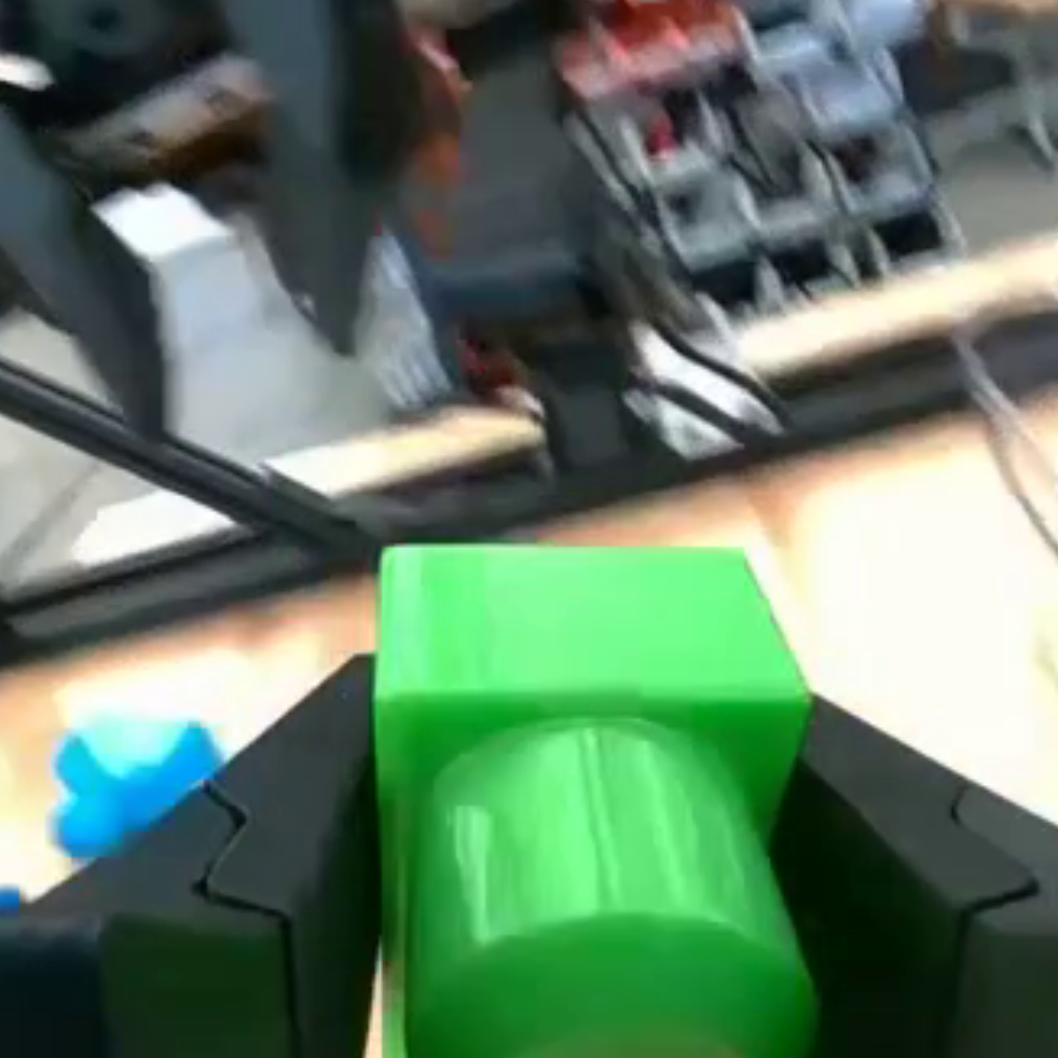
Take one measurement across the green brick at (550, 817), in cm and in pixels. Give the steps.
Actual span: about 3.0 cm
Opposite edges: (379, 821), (777, 813)
Apparent span = sqrt((777 - 379)^2 + (821 - 813)^2) = 398 px
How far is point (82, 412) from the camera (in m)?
0.503
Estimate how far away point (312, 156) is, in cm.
19.9
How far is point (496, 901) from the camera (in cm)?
6.3
